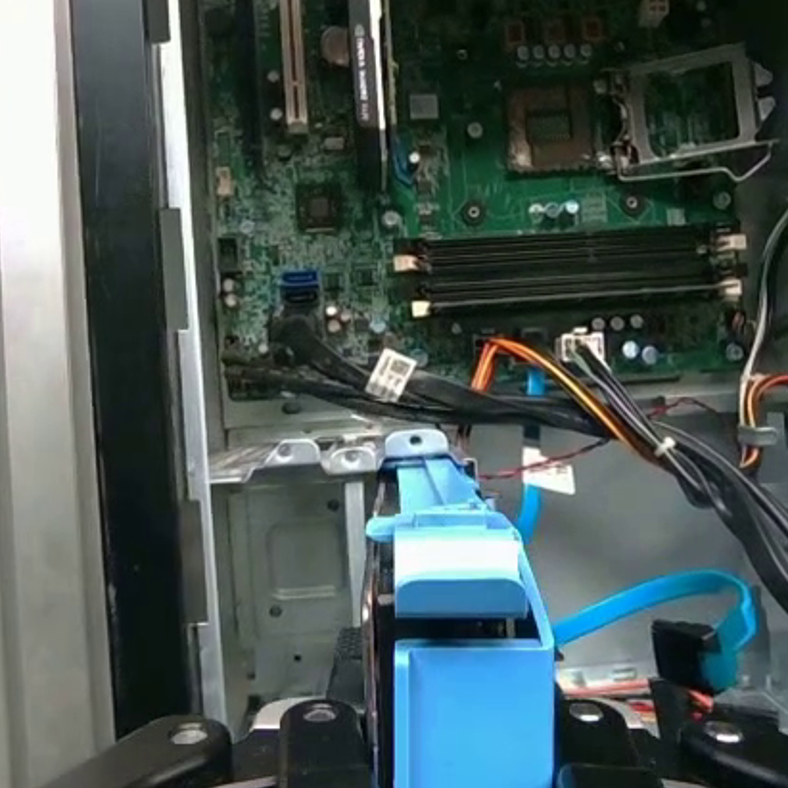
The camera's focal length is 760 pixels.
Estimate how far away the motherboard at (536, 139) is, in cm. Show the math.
Actual size ≈ 24.7 cm
Edges: (209, 139), (758, 139)
Size in pixels = 758 − 209 = 549 px
Distance from the camera = focal length × actual size / size in pixels = 760 × 24.7 / 549 = 34.2 cm
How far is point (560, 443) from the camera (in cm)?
31.3
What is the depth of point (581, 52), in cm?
35.3
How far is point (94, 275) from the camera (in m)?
0.19
